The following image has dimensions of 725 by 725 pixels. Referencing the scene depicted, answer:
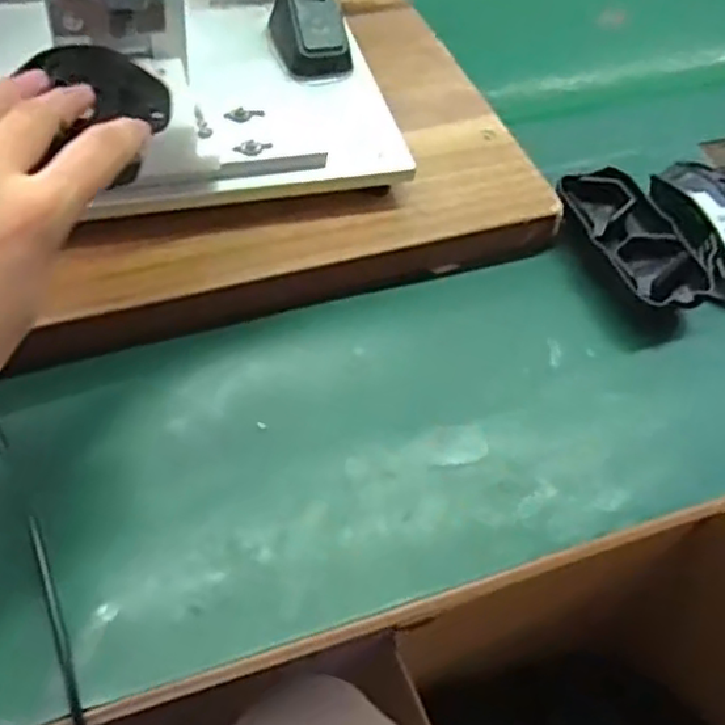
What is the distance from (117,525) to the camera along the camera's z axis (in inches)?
15.90

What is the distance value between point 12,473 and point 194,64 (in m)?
0.268

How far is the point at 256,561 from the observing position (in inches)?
15.63

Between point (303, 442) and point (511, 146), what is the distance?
0.809 feet

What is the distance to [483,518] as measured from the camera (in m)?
0.422

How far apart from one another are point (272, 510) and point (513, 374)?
0.156 m

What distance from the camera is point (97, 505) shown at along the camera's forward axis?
1.341ft

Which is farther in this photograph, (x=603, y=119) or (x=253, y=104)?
(x=603, y=119)

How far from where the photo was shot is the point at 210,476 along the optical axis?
0.421 m

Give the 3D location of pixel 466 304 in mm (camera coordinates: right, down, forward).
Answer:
(60, -34, 502)

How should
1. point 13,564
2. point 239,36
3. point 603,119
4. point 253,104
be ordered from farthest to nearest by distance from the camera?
point 603,119
point 239,36
point 253,104
point 13,564

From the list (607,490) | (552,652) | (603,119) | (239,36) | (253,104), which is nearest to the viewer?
(607,490)

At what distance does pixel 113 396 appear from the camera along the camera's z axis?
1.449ft

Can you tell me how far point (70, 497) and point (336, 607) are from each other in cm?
13.7

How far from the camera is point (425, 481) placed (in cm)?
43.2

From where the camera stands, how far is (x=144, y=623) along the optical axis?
0.376m

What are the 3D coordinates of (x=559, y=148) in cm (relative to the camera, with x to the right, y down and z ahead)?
(14.6, -15.9, 64.1)

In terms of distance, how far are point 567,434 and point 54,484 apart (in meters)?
0.261

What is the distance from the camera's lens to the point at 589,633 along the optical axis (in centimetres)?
97.4

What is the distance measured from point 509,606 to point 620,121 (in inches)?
19.19

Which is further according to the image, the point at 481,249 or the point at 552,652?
the point at 552,652

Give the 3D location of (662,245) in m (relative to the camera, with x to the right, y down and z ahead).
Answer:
(0.179, -0.070, 0.517)

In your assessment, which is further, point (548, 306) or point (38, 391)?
point (548, 306)
